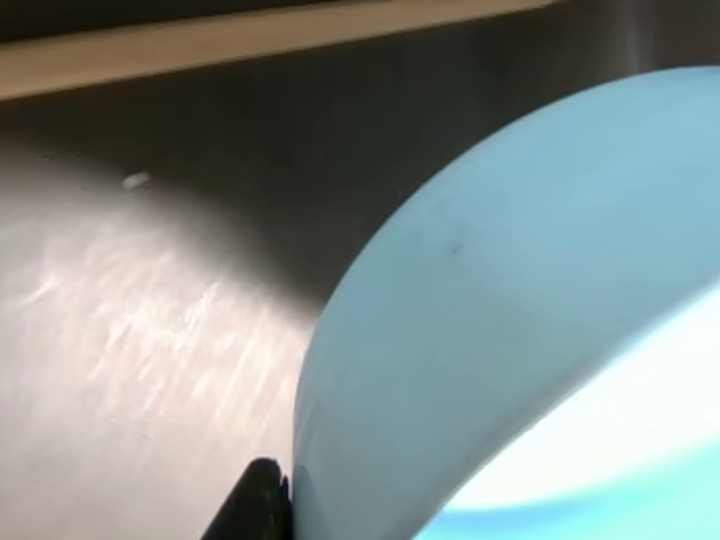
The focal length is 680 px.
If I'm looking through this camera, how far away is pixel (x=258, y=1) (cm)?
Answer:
12.0 cm
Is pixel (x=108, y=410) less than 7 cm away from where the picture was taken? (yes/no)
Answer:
no
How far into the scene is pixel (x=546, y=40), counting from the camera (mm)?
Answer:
148 mm
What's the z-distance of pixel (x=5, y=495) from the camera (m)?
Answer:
0.145 m
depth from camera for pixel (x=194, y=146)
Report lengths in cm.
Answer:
12.7 cm
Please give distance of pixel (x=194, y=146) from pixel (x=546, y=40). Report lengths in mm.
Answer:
79 mm
